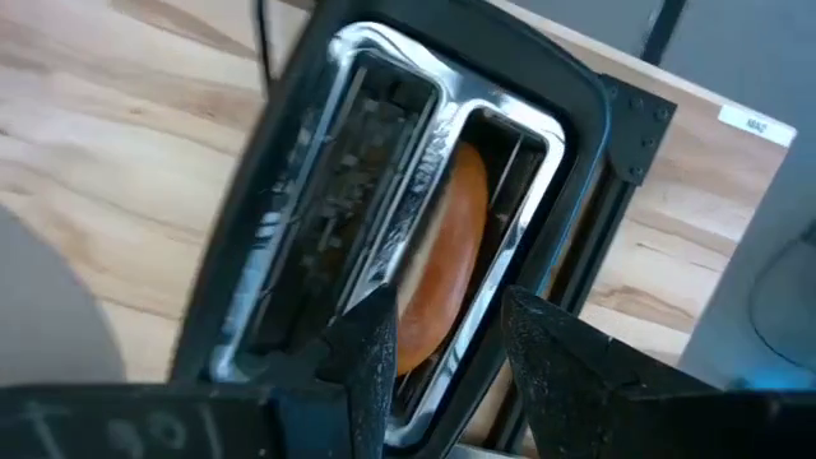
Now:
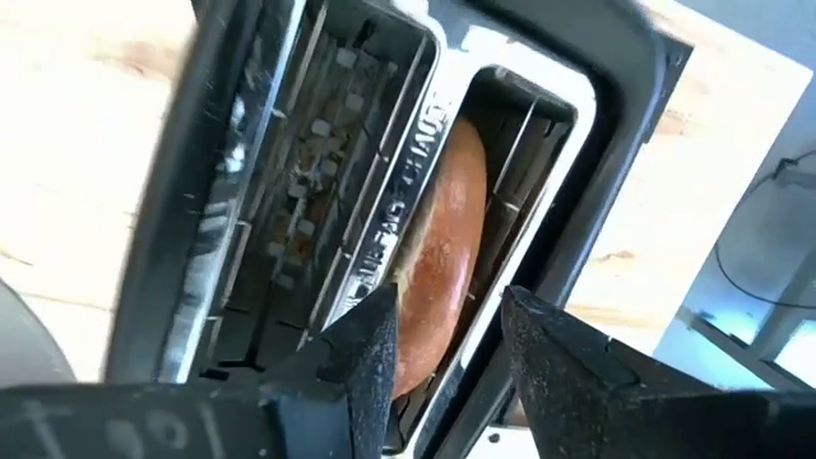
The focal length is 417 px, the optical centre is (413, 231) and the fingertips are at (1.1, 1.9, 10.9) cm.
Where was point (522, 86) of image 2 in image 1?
[506, 123]
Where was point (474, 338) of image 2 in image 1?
[468, 329]
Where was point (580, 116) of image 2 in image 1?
[551, 147]
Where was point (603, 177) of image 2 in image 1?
[572, 190]
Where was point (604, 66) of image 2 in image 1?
[567, 111]
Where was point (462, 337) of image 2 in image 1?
[458, 327]
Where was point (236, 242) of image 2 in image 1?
[280, 249]
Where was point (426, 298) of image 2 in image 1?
[428, 289]
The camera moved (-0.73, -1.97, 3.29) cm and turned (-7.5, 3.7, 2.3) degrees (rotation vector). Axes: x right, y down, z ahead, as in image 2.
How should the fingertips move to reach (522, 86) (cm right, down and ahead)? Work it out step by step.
Same point in image 1: (506, 123)
Lens distortion: small
Without the rotation = (506, 123) rotated by (7.5, -3.7, -2.3) degrees = (476, 61)
Disparity in x = 476 - 522 = -46 px
Pixels from centre = 476 - 413 = 63 px
Depth = (focal length * move right - pixels from centre * move ahead) / disparity = (417 * (-0.73) - 63 * 3.29) / (-46) = (-304.41 - 207.27) / (-46) = -511.68 / (-46) = 11.1 cm
Right of the camera = (x - centre x) * depth / focal length = (522 - 413) * 11.1 / 417 = 2.9 cm
Down from the camera = (y - centre y) * depth / focal length = (86 - 231) * 11.1 / 417 = -3.9 cm
From the fingertips = (right, down, depth) - fingertips = (2.9, -3.9, 11.1) - (1.1, 1.9, 10.9) = (1.8, -5.8, 0.2) cm
Would the fingertips close on that exact spot? no
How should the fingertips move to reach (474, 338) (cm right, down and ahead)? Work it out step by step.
Same point in image 1: (468, 329)
Lens distortion: small
Without the rotation = (468, 329) rotated by (7.5, -3.7, -2.3) degrees = (443, 271)
Disparity in y = 271 - 338 = -67 px
Pixels from centre = 271 - 231 = 40 px
Depth = (focal length * move down - pixels from centre * move ahead) / disparity = (417 * (-1.97) - 40 * 3.29) / (-67) = (-821.49 - 131.6) / (-67) = -953.09 / (-67) = 14.2 cm
Right of the camera = (x - centre x) * depth / focal length = (474 - 413) * 14.2 / 417 = 2.1 cm
Down from the camera = (y - centre y) * depth / focal length = (338 - 231) * 14.2 / 417 = 3.6 cm
From the fingertips = (right, down, depth) - fingertips = (2.1, 3.6, 14.2) - (1.1, 1.9, 10.9) = (1.0, 1.7, 3.3) cm
Would the fingertips close on that exact spot? no
